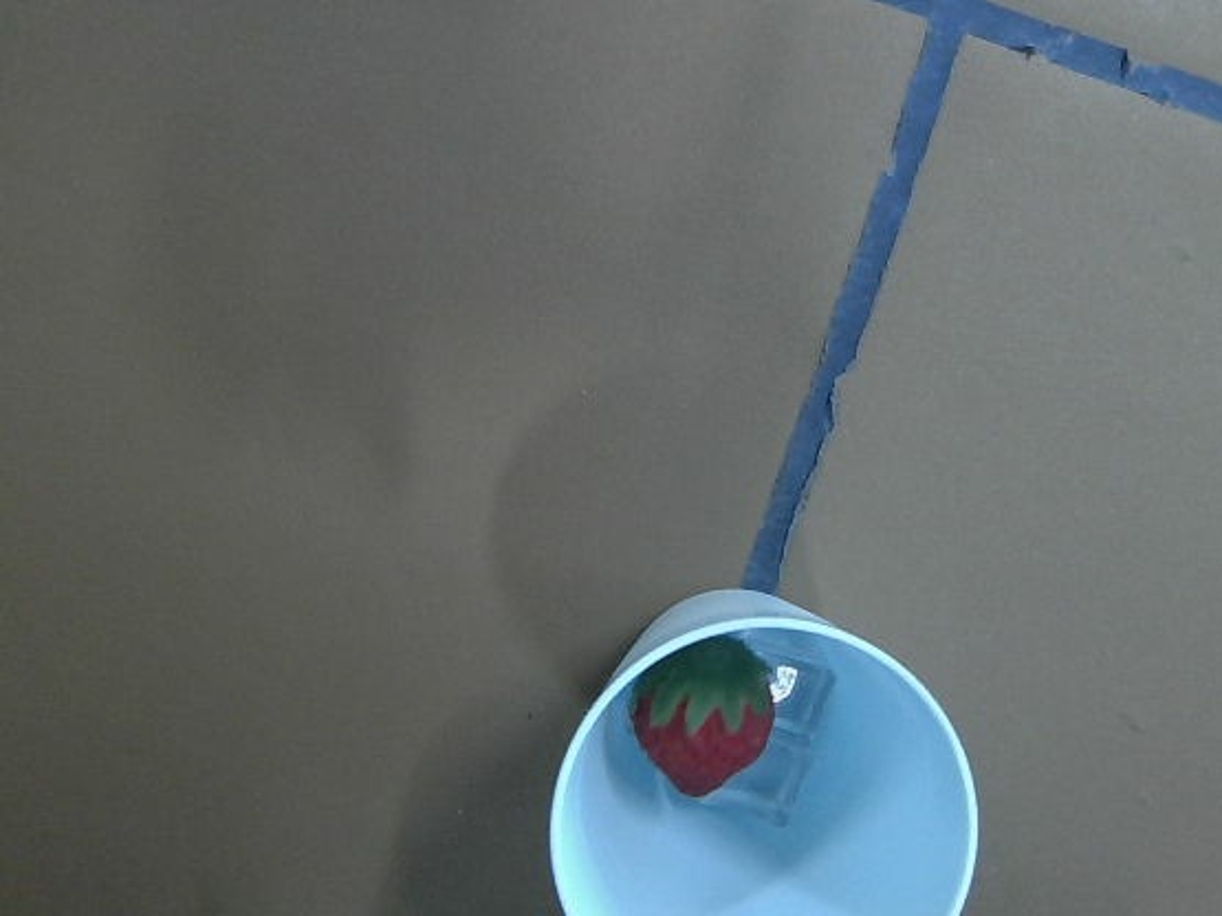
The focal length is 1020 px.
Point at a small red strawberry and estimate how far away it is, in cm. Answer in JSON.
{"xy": [701, 712], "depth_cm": 23.7}
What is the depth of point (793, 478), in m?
0.266
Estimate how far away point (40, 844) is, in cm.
25.6
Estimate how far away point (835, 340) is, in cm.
26.6
